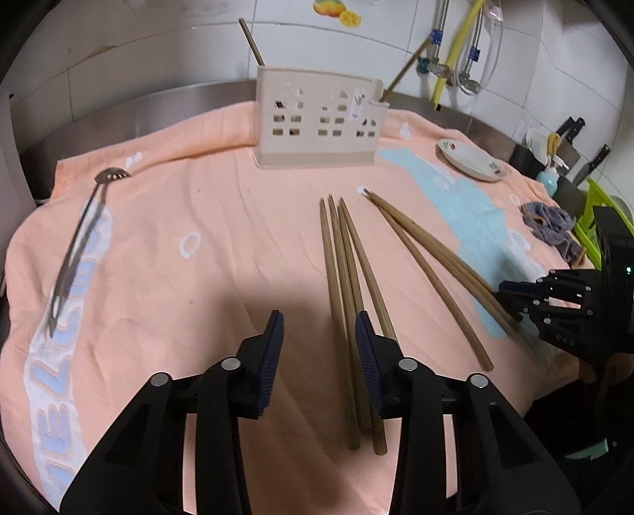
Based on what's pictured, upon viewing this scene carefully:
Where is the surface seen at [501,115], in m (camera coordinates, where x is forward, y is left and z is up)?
(0.468, -0.526, 0.406)

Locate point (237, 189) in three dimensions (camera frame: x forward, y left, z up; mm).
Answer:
(269, 96, 79)

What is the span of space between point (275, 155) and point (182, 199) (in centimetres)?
13.7

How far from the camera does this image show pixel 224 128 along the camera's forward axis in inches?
12.46

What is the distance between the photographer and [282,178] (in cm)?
30.2

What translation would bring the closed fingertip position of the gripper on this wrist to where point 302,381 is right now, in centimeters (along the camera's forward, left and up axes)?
(0.7, 1.0, -4.3)

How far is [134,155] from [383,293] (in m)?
0.41

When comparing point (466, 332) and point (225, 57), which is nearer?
point (466, 332)

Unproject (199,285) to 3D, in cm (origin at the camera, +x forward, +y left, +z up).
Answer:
(17.3, 9.4, -2.2)

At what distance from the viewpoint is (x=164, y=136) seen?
29.0cm

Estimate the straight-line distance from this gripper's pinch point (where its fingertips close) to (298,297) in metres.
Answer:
0.05

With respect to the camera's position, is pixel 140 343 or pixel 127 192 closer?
pixel 140 343

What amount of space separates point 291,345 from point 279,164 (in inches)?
9.92

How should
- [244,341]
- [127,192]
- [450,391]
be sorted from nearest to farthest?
1. [450,391]
2. [244,341]
3. [127,192]

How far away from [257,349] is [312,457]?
0.08 metres

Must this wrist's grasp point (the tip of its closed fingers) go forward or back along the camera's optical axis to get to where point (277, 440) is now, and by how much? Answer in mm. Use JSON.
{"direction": "back", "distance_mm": 22}

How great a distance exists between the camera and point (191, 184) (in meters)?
0.27

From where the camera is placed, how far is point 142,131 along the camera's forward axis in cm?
27.5

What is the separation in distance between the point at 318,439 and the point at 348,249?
0.16 metres

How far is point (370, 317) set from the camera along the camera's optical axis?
0.18 metres

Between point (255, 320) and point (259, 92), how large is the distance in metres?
0.27

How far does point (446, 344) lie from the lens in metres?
0.17

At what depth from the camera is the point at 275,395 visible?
0.13 metres

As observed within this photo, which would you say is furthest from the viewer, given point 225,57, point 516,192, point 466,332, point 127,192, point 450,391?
point 516,192

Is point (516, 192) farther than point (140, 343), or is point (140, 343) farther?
point (516, 192)

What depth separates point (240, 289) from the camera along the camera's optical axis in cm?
17.8

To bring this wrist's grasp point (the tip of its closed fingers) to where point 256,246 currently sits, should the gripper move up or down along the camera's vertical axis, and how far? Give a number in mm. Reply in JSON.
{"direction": "up", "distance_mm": 43}
